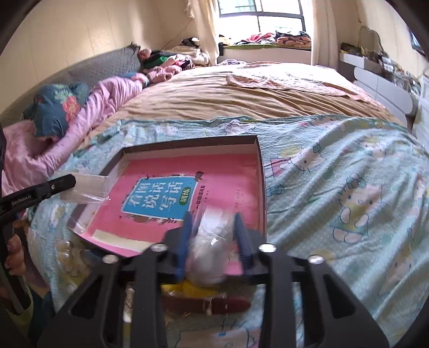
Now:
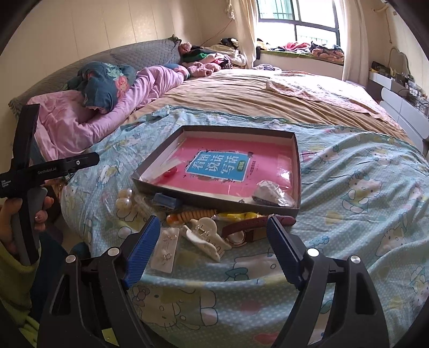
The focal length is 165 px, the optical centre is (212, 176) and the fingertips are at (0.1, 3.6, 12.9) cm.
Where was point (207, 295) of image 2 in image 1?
out of view
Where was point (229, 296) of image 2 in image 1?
out of view
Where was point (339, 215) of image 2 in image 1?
[330, 254]
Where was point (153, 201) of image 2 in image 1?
[84, 259]
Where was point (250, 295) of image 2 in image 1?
out of view
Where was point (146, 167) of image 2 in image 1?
[81, 210]
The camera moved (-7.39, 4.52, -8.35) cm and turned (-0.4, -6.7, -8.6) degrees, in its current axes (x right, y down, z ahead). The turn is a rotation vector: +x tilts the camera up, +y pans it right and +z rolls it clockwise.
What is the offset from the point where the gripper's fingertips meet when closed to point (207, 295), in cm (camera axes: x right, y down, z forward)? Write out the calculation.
Match in image 1: out of view, so can't triangulate
Depth by eye: about 16.1 cm
Right of the camera: about -0.7 cm
Down from the camera: about 14.5 cm
From the fingertips = (right, down, depth) - fingertips = (-0.7, 14.5, 16.1) - (0.1, 3.6, 12.9) = (-0.8, 10.9, 3.2) cm
Would the fingertips close on that exact spot? no
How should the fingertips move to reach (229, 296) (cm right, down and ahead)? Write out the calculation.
Match in image 1: out of view, so can't triangulate
Depth by eye: about 15.7 cm
Right of the camera: about 2.0 cm
Down from the camera: about 14.4 cm
From the fingertips = (right, down, depth) - fingertips = (2.0, 14.4, 15.7) - (0.1, 3.6, 12.9) = (1.9, 10.8, 2.8) cm
Would the fingertips close on that exact spot? no
